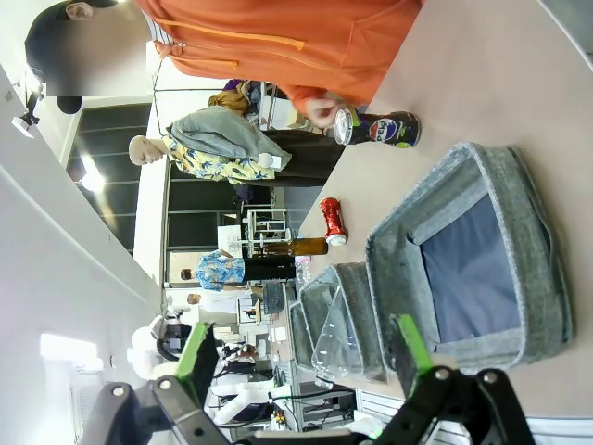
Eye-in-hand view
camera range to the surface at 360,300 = 23 in
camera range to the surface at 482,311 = 14 in
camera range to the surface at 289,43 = 21 in
